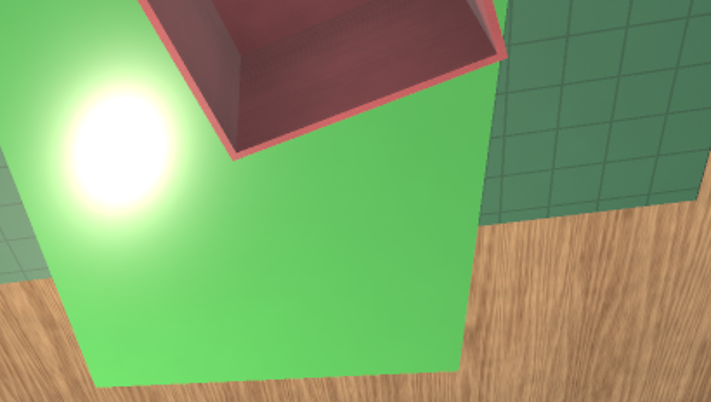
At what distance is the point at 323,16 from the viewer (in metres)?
0.311

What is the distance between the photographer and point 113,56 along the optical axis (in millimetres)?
312

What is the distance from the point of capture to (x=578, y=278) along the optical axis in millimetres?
1352

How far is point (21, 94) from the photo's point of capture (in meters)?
0.318

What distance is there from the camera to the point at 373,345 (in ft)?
1.521

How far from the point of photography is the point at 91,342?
437 millimetres

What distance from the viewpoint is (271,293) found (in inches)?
16.69

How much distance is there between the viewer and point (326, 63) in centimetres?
28.3

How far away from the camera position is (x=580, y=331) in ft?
4.760
